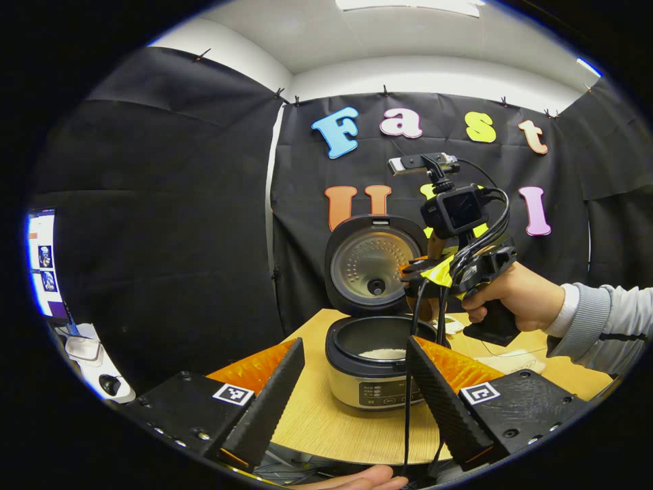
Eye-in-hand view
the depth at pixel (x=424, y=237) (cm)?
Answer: 39.4 cm
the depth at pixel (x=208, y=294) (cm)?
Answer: 74.9 cm
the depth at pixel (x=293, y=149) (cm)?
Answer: 105.0 cm
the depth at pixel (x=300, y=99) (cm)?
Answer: 107.8 cm
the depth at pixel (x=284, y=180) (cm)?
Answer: 105.3 cm
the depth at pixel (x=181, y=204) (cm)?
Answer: 65.7 cm
